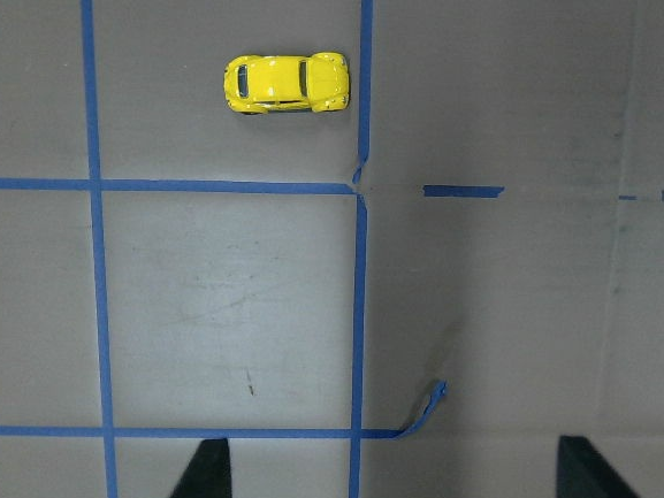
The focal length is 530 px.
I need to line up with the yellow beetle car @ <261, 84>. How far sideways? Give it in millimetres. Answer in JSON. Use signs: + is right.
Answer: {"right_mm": -88}
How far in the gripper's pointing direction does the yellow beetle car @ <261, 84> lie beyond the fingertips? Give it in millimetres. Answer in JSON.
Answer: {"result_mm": 288}
